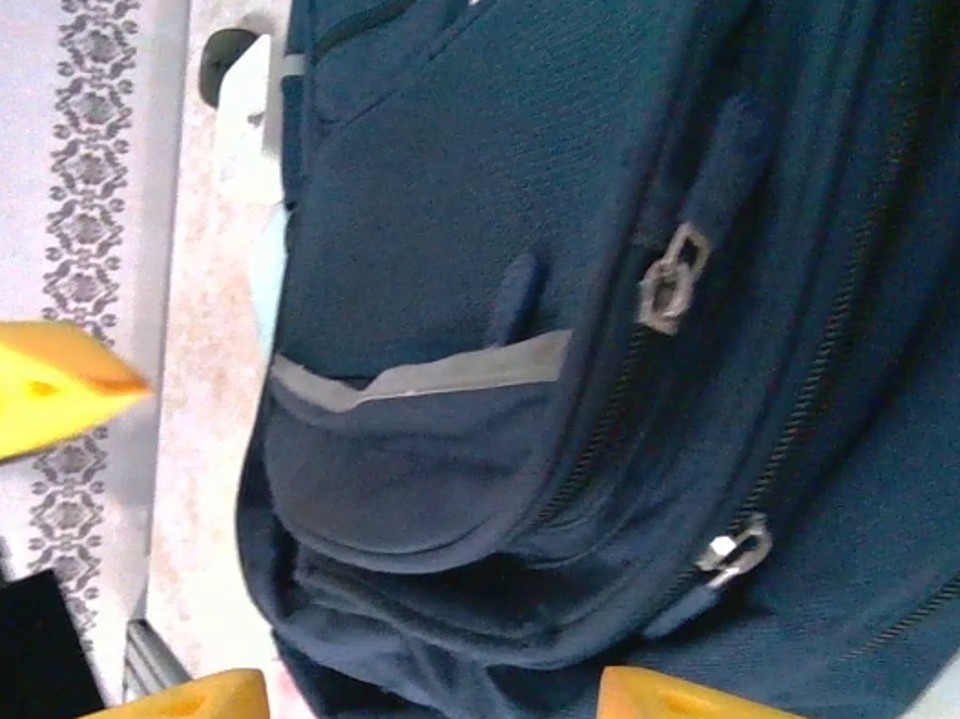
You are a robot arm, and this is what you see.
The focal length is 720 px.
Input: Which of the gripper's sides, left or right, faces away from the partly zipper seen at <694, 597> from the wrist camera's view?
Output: left
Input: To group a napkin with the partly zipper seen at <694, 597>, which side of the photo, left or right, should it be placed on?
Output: right
